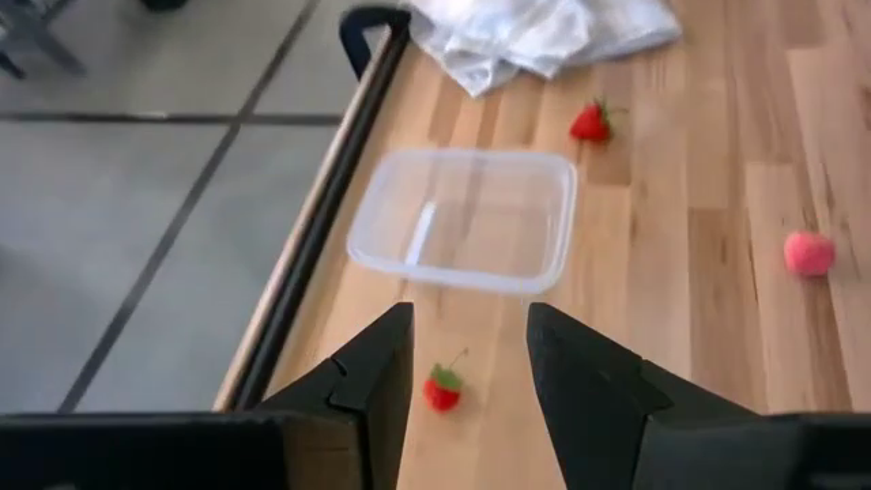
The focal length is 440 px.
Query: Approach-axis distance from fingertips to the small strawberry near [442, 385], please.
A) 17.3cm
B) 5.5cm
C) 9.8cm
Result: A
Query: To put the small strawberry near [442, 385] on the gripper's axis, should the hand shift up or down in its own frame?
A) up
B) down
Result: B
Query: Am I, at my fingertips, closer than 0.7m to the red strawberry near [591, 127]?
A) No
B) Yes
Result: B
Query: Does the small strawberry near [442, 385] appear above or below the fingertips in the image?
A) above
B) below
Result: B
